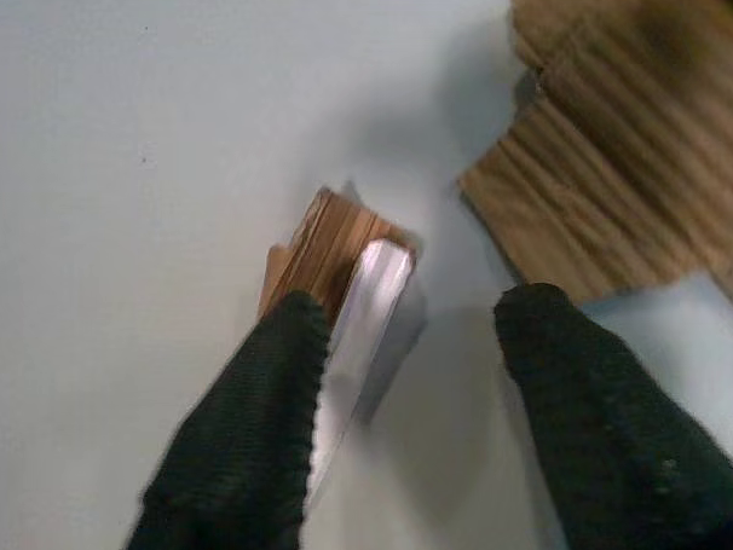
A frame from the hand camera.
Roughly how far is the surface at (x=710, y=144) from the larger cardboard at (x=624, y=168) in the actual scene? Use centimeters. Digits only.
1.5
Roughly how far is the surface at (x=192, y=456) from the surface at (x=344, y=311) in the actual scene? Use centimeters. Digits only.
6.3
Roughly how far is the surface at (x=363, y=264) from the surface at (x=716, y=237) in the actual scene? Use centimeters. Digits only.
7.3
Roughly how far is the surface at (x=361, y=312) from the surface at (x=569, y=233) in the actual scene? Use centimeters. Digits only.
5.1
How far into the scene is the larger cardboard at (x=624, y=168), counting from the camera? Use centimeters. Digits only.
9.9
